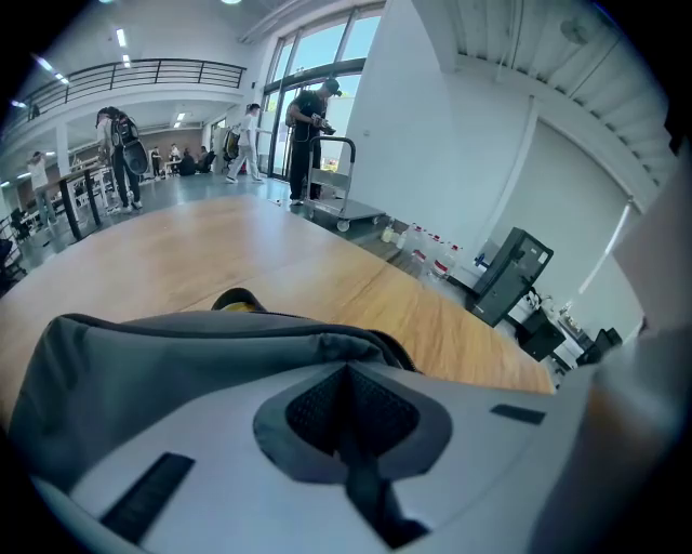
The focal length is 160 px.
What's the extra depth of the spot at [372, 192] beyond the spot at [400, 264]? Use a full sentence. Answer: The spot at [372, 192] sits deeper in the scene than the spot at [400, 264], by 43 cm.
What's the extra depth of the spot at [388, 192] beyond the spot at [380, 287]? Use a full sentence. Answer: The spot at [388, 192] sits deeper in the scene than the spot at [380, 287], by 184 cm.
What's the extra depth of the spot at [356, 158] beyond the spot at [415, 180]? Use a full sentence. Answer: The spot at [356, 158] sits deeper in the scene than the spot at [415, 180], by 29 cm.
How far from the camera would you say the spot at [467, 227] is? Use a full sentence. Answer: The spot at [467, 227] is at a depth of 170 cm.
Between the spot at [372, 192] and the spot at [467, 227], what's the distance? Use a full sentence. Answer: The estimated distance from the spot at [467, 227] to the spot at [372, 192] is 140 cm.
